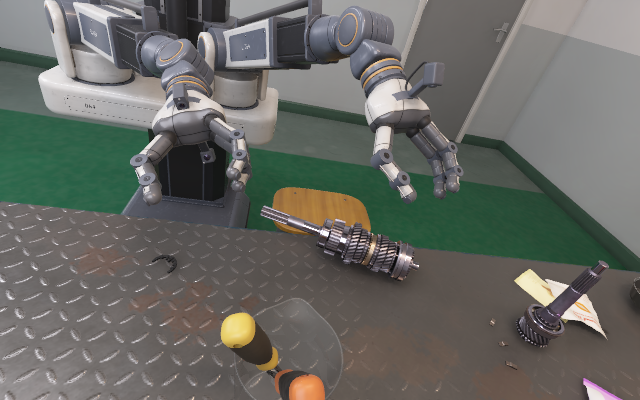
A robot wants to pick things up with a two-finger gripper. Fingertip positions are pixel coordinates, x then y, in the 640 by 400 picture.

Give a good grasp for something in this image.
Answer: [[578, 269], [602, 285]]

